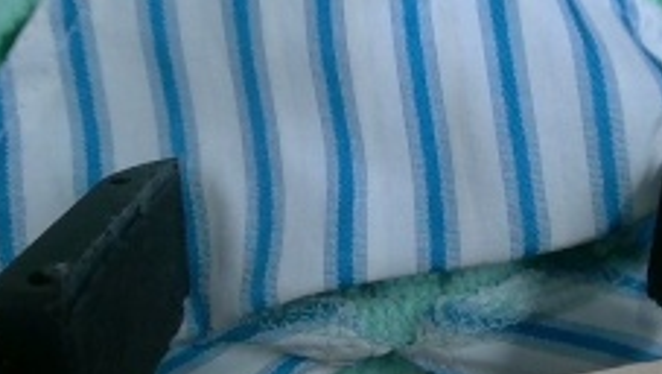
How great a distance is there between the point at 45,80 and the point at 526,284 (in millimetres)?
75

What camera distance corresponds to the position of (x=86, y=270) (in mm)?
65

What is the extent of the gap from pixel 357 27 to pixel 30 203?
52 millimetres

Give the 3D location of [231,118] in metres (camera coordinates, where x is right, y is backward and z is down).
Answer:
(-0.014, -0.090, -0.010)

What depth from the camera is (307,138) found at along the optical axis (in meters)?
0.09

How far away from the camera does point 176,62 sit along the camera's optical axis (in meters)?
0.09

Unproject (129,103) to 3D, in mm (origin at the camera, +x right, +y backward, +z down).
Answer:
(-29, -92, -12)

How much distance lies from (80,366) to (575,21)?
0.243ft

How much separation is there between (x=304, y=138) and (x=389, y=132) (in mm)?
12

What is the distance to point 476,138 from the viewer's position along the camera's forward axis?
0.275 feet

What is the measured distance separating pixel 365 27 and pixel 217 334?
0.05 m

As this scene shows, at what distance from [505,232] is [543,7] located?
3.1 centimetres

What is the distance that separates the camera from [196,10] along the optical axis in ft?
0.29

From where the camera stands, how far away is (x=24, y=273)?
6.4 cm

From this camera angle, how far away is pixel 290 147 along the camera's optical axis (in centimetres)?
8.8

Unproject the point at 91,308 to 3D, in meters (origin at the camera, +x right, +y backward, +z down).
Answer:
(-0.024, -0.065, 0.012)

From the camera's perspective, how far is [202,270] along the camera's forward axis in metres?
0.09

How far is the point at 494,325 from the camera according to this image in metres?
0.09
